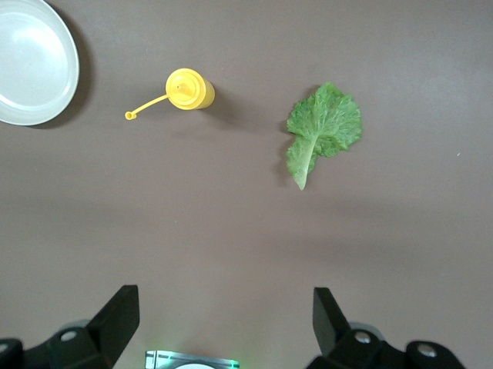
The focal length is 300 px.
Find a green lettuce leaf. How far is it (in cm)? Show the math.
Location: (324, 121)
Edges: (287, 156), (352, 101)
Apparent span = sqrt((352 - 287)^2 + (156 - 101)^2) = 85 px
Physical span ≈ 14.0 cm
Distance = focal length * physical span / apparent span = 300 * 14.0 / 85 = 49.4 cm
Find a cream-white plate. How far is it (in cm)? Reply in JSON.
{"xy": [38, 51], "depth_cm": 46.5}
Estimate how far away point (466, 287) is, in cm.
58.8
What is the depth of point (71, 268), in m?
0.57
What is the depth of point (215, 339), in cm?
61.5
